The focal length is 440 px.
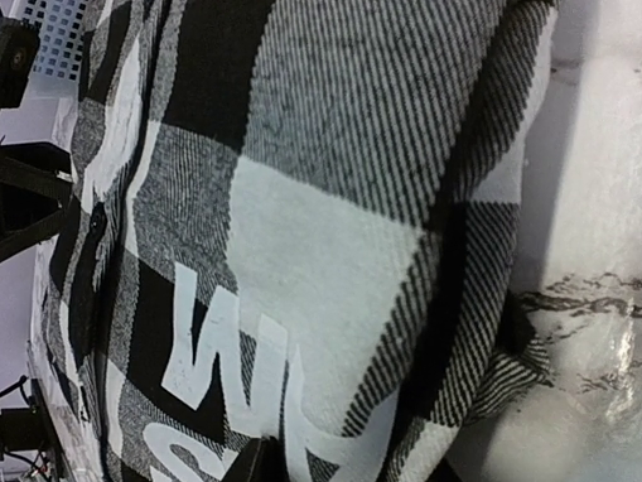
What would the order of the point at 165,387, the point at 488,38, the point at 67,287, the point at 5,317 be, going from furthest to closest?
the point at 5,317
the point at 67,287
the point at 165,387
the point at 488,38

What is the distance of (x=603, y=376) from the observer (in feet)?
0.220

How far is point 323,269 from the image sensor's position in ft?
0.201

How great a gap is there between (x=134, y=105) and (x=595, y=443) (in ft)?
0.435

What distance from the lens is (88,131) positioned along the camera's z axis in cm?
13.4

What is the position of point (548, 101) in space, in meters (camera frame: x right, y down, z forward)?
(0.047, -0.029, 0.079)

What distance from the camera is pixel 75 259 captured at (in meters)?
0.129

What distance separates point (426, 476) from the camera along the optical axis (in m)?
0.068

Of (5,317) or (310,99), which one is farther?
(5,317)

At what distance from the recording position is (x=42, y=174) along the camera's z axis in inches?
7.63

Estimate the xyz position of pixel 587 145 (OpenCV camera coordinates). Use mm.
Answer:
(52, -19, 73)

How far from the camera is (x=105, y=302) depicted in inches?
4.52

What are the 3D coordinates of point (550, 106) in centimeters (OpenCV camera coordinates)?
(4.8, -2.8, 7.9)

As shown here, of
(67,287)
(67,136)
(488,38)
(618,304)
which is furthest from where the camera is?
(67,136)

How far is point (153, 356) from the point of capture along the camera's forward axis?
0.102 meters

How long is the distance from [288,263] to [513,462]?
0.064 m

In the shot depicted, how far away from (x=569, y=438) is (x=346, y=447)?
4.5cm

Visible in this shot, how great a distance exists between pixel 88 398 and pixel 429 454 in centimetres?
11.4

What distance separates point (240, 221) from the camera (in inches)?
2.92

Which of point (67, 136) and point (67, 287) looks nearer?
point (67, 287)

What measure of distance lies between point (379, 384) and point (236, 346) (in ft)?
0.110

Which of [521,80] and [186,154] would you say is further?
[186,154]
